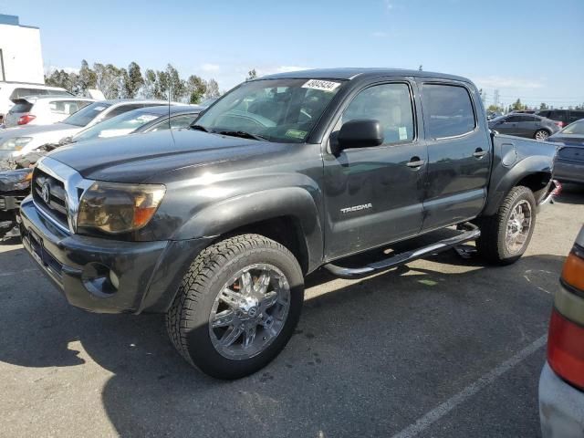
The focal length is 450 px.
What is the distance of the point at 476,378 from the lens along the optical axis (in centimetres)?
283

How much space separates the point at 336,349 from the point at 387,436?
2.82 feet

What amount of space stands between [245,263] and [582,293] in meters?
1.65

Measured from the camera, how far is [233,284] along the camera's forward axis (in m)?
2.74

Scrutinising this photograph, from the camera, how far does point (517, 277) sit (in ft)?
14.8

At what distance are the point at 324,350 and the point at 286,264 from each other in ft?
2.43

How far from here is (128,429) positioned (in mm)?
2311

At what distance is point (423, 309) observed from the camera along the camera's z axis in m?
3.77

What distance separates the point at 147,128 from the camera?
6043 millimetres

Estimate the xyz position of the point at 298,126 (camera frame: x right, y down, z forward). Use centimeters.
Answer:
(5, -64, 310)

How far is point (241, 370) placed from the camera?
273cm

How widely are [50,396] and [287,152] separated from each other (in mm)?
1973

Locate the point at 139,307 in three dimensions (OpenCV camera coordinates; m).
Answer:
(-0.81, 0.47, 2.39)

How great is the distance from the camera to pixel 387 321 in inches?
140

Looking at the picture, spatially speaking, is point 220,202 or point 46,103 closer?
point 220,202

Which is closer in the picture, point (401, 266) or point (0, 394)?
point (0, 394)

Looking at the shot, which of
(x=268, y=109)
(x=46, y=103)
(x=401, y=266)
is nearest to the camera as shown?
(x=268, y=109)

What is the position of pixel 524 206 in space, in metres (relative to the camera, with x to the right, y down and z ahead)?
(2.48, -0.13, 4.82)

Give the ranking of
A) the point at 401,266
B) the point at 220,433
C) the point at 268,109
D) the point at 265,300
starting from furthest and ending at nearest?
the point at 401,266 > the point at 268,109 > the point at 265,300 > the point at 220,433

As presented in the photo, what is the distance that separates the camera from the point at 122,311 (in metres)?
2.40

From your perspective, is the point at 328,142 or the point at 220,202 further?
the point at 328,142

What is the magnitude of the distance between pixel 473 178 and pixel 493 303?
111 centimetres

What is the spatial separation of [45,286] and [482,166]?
161 inches
